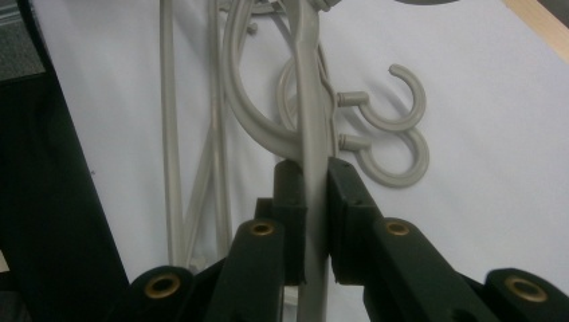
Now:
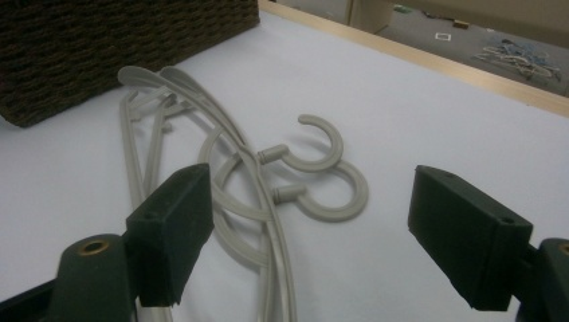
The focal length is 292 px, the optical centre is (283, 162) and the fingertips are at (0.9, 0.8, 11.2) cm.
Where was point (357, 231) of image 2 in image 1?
[401, 201]
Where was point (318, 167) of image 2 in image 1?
[390, 127]
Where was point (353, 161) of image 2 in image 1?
[425, 132]
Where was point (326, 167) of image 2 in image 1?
[398, 129]
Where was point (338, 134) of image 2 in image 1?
[424, 100]
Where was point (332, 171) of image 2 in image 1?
[401, 135]
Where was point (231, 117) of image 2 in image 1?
[321, 46]
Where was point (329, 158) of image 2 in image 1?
[403, 122]
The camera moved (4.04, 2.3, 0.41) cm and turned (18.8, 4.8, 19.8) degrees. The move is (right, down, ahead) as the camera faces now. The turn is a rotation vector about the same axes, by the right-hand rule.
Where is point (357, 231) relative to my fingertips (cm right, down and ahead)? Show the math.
In image 1: (401, 201)
Lens distortion: small
With the camera's turn undone = (401, 201) rotated by (-18.8, -4.8, -19.8) degrees = (405, 259)
Shift in x = 405 - 357 = 48 px
Pixels from centre = 405 - 283 = 122 px
Depth = (focal length × move right - pixels from centre × move ahead) / shift = (292 × 4.04 - 122 × 0.41) / 48 = (1179.68 - 50.02) / 48 = 1129.66 / 48 = 23.5 cm
Right of the camera = (x - centre x) × depth / focal length = (357 - 283) × 23.5 / 292 = 6.0 cm
Down from the camera = (y - centre y) × depth / focal length = (231 - 162) × 23.5 / 292 = 5.6 cm
Offset = (right, down, depth) - fingertips = (6.0, 5.6, 23.5) - (0.9, 0.8, 11.2) = (5.1, 4.8, 12.3) cm
Between the fingers? no
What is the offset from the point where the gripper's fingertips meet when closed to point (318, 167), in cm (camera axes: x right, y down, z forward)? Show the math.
In image 1: (390, 127)
Lens distortion: small
With the camera's turn undone = (390, 127) rotated by (-18.8, -4.8, -19.8) degrees = (362, 192)
Shift in x = 362 - 318 = 44 px
Pixels from centre = 362 - 283 = 79 px
Depth = (focal length × move right - pixels from centre × move ahead) / shift = (292 × 4.04 - 79 × 0.41) / 44 = (1179.68 - 32.39) / 44 = 1147.29 / 44 = 26.1 cm
Right of the camera = (x - centre x) × depth / focal length = (318 - 283) × 26.1 / 292 = 3.1 cm
Down from the camera = (y - centre y) × depth / focal length = (167 - 162) × 26.1 / 292 = 0.4 cm
Offset = (right, down, depth) - fingertips = (3.1, 0.4, 26.1) - (0.9, 0.8, 11.2) = (2.2, -0.4, 14.9) cm
Between the fingers? no
